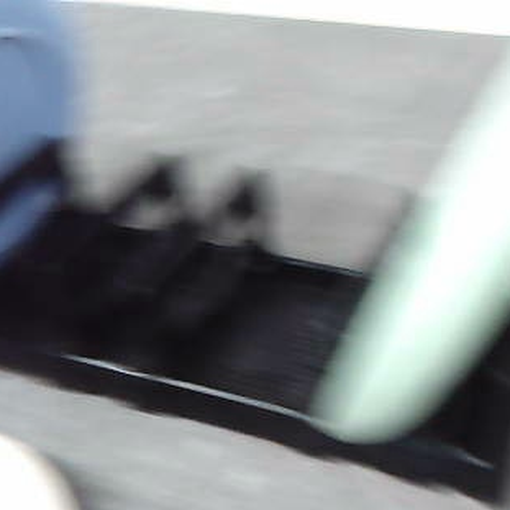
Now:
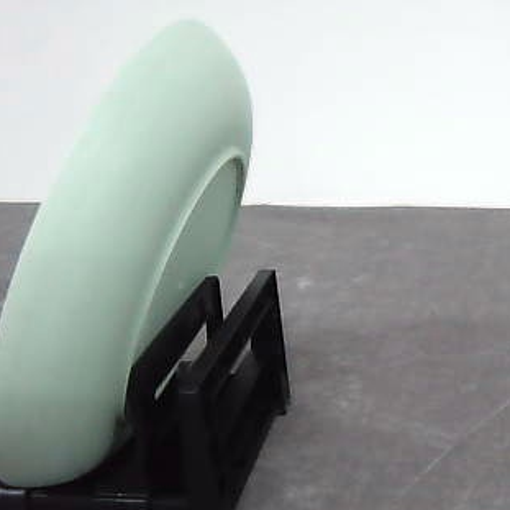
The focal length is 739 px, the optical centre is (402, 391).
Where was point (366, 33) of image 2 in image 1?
out of view
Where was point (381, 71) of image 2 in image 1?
out of view
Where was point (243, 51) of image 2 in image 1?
out of view
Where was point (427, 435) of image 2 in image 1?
out of view
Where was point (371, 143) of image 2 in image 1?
out of view
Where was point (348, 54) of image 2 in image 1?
out of view
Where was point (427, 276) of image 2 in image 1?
out of view
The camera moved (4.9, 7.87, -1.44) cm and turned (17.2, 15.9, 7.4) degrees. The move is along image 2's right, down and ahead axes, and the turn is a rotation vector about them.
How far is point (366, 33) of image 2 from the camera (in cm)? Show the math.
Match in image 1: out of view, so can't triangulate
Depth ~ 63.3 cm
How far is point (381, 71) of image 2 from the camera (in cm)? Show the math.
Match in image 1: out of view, so can't triangulate
Depth ~ 64.7 cm
